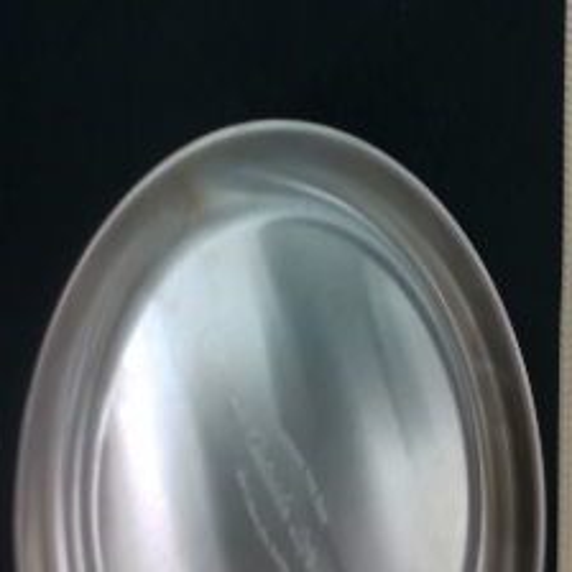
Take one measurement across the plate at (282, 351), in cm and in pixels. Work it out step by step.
Real span: about 15.9 cm
Edges: (44, 347), (517, 347)
Span in pixels = 517 - 44 = 473 px
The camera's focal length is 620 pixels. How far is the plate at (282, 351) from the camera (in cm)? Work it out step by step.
Distance from the camera = focal length * real span / span in pixels = 620 * 15.9 / 473 = 20.8 cm
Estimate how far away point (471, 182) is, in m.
0.218
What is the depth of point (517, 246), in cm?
21.8
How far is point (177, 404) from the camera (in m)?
0.214
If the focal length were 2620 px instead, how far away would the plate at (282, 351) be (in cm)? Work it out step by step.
Distance from the camera = focal length * real span / span in pixels = 2620 * 15.9 / 473 = 88.1 cm
